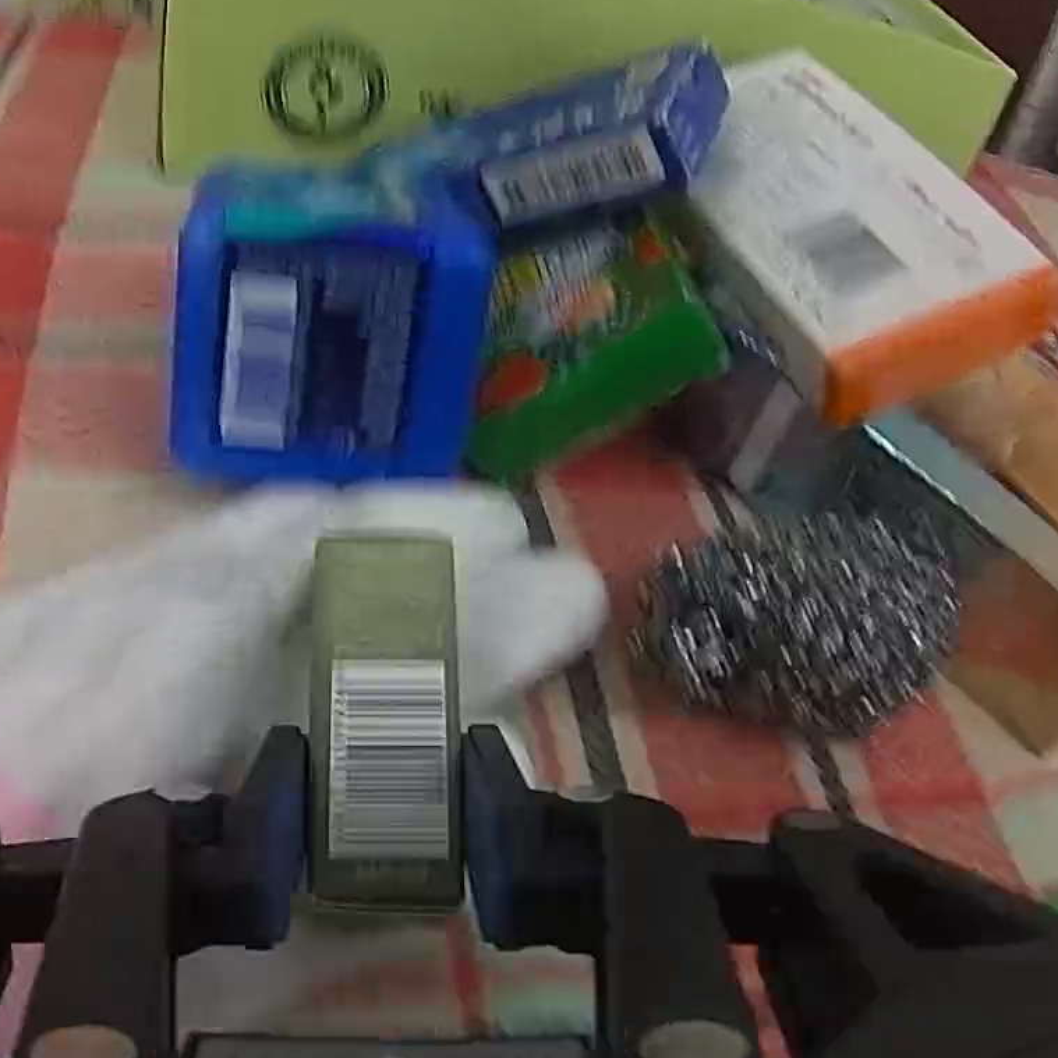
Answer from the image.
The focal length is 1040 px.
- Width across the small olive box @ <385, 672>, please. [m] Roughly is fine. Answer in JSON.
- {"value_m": 0.02}
